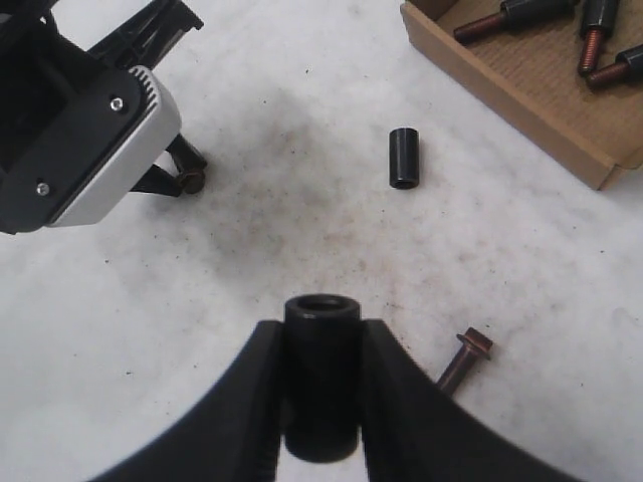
Input: distance the short black cylindrical sleeve @ (322, 402) and pixel (290, 181)
Output: 227 mm
Input: Give me the range from the camera to the short black cylindrical sleeve @ (322, 402).
Output: 107 mm
Input: how far away is pixel (13, 202) from the camera in this shot
Output: 187 mm
Input: depth from camera for pixel (603, 53)
Output: 293 mm
Input: I'm checking: pixel (589, 449) further than 400 mm from the camera?
Output: Nope
Input: Is pixel (181, 175) less than 600 mm from the camera?
Output: Yep
